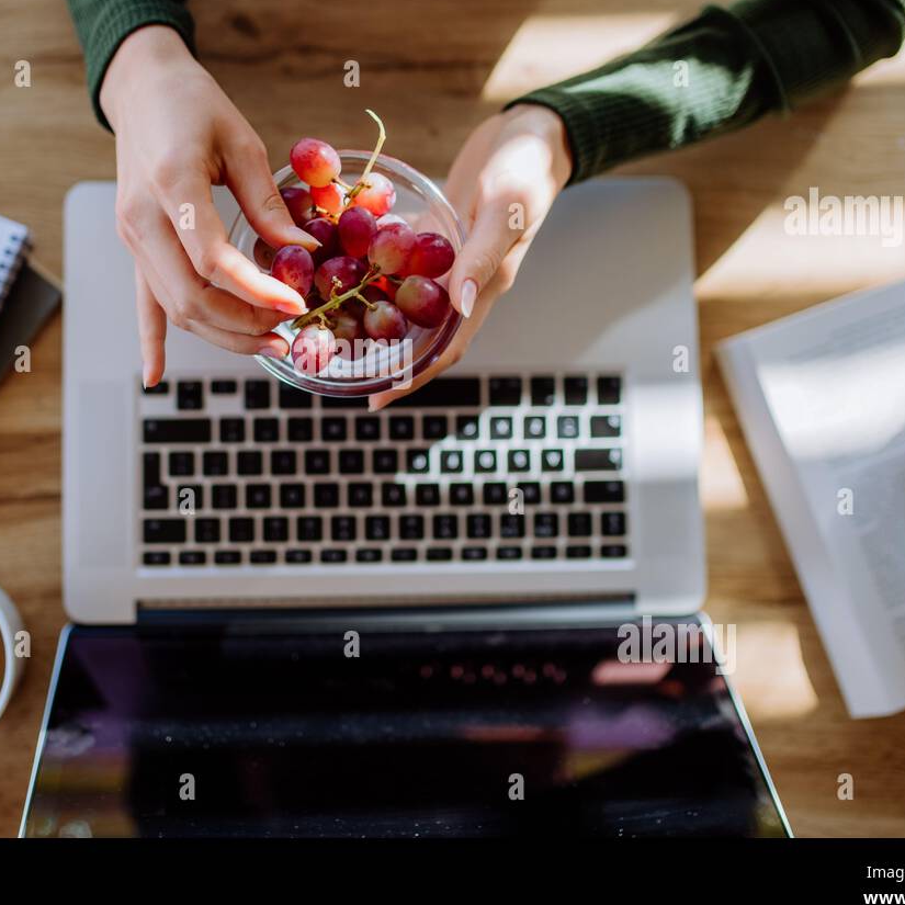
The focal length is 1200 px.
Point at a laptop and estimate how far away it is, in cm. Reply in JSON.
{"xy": [389, 555], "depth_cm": 67.5}
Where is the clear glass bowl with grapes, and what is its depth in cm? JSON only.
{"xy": [362, 272], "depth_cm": 53.0}
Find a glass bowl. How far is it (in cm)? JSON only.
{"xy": [372, 355], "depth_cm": 54.7}
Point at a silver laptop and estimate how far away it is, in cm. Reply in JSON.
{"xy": [410, 470], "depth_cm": 67.4}
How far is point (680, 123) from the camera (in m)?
0.661
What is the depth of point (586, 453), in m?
0.674
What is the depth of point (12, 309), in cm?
70.3
